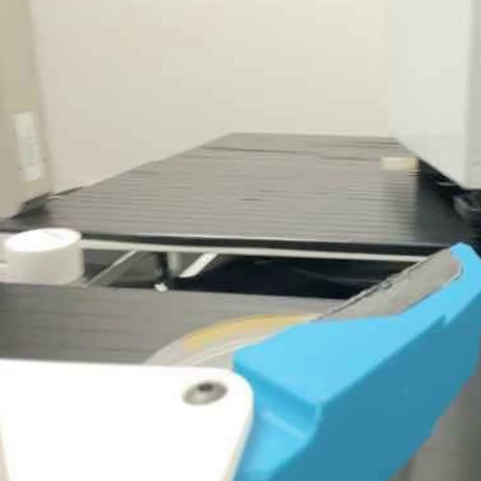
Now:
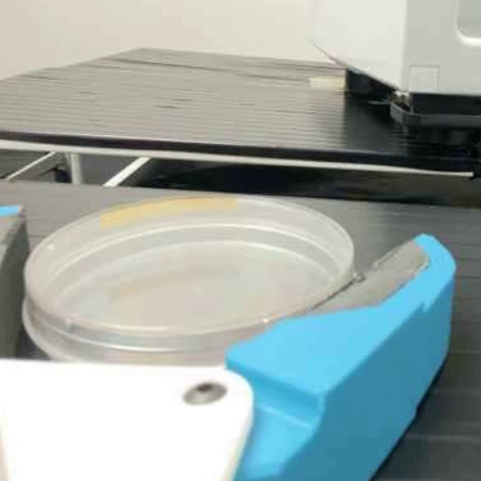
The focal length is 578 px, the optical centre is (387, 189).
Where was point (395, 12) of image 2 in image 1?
[456, 113]
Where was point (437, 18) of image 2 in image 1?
out of view
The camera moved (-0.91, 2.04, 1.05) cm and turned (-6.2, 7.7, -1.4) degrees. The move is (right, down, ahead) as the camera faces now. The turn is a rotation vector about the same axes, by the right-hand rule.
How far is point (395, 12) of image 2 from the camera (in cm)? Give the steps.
In image 1: (456, 113)
Lens distortion: small
With the camera's turn undone = (456, 113) rotated by (6.2, -7.7, 1.4) degrees = (381, 50)
Shift in y = 50 - 12 = 38 px
Pixels from centre = 50 - 189 = -139 px
Depth = (focal length * move down - pixels from centre * move ahead) / shift = (578 * 2.04 - (-139) * 1.05) / 38 = (1179.12 - (-145.95)) / 38 = 1325.07 / 38 = 34.9 cm
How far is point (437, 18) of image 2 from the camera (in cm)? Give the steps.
In image 1: out of view, so can't triangulate
Depth ~ 34.8 cm
